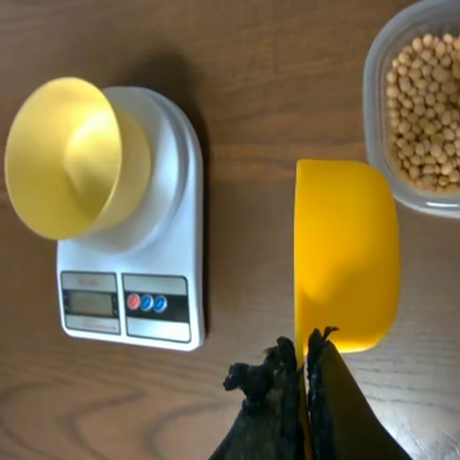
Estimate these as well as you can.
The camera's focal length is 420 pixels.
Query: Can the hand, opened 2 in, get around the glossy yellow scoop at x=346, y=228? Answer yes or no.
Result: yes
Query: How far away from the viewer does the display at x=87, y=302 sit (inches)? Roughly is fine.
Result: approx. 15 in
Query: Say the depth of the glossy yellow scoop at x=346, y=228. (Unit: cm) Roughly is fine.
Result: approx. 11 cm
